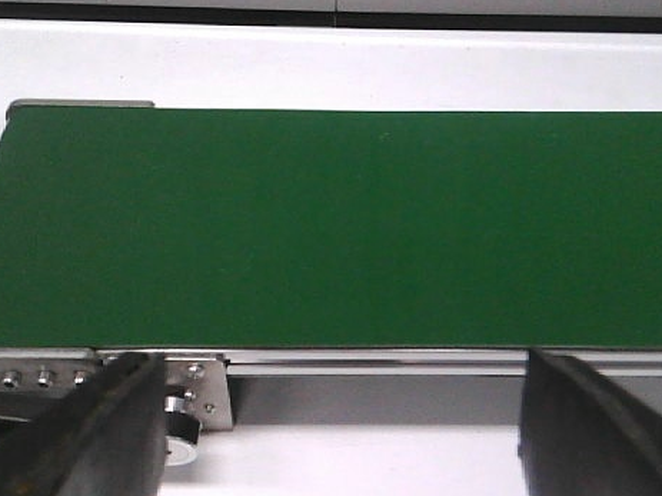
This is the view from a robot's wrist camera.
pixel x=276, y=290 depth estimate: 31cm
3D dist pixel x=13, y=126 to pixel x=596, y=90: 39cm
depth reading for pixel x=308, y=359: 30cm
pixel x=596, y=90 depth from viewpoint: 50cm
